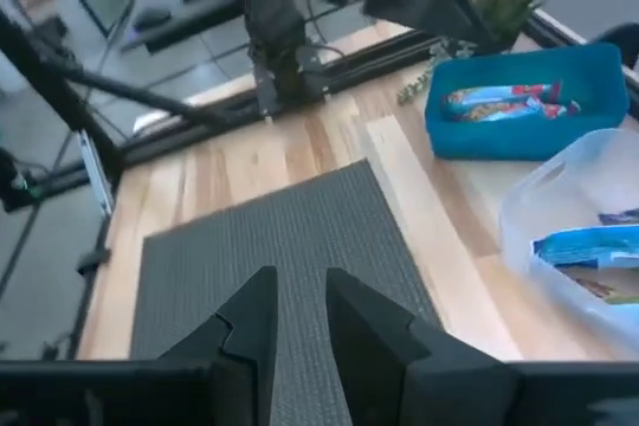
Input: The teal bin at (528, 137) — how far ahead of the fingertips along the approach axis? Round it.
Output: About 32 centimeters
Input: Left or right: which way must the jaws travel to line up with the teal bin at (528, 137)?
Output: Right
